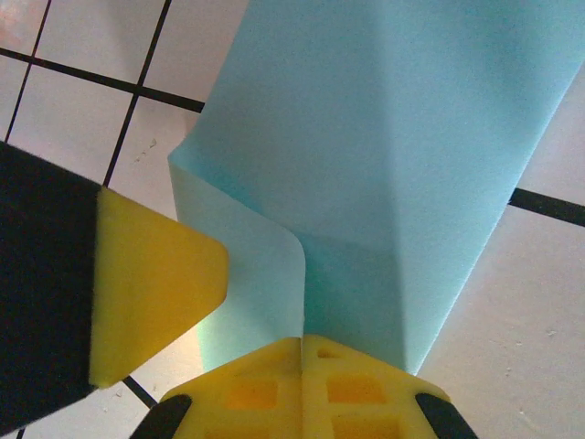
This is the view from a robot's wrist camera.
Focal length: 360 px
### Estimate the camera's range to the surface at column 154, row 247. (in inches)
2.7 in

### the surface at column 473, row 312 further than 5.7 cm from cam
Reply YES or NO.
YES

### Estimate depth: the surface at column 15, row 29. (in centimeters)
21.0 cm

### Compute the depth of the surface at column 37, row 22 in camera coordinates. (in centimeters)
19.7 cm

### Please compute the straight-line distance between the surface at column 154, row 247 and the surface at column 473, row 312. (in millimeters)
68 mm

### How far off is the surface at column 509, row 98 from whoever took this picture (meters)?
0.079 m

